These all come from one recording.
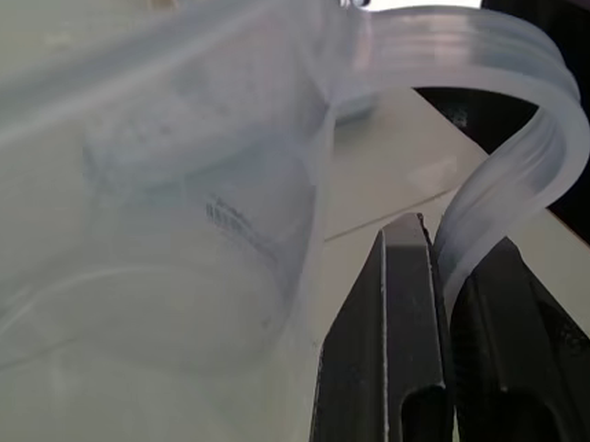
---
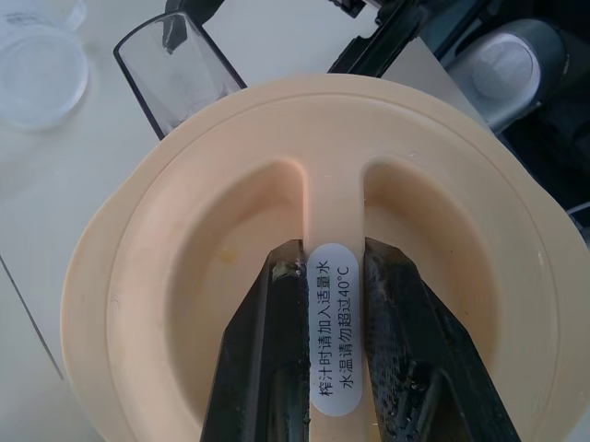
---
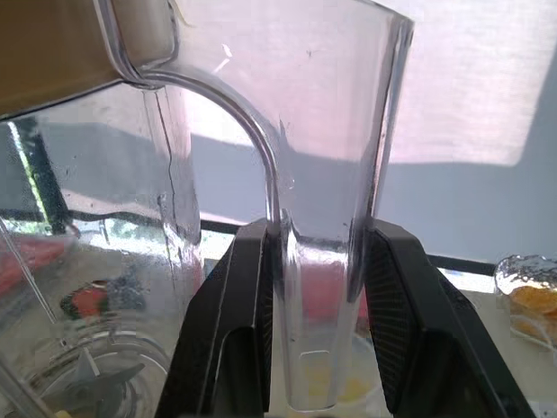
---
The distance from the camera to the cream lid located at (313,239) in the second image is 9 cm.
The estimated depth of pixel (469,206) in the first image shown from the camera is 7 cm.
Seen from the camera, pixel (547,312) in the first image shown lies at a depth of 7 cm.
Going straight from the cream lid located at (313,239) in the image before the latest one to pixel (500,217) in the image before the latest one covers 5 cm.
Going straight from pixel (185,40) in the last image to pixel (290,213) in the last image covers 4 cm.
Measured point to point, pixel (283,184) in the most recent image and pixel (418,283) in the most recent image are 4 cm apart.
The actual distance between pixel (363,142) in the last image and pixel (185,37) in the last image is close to 5 cm.
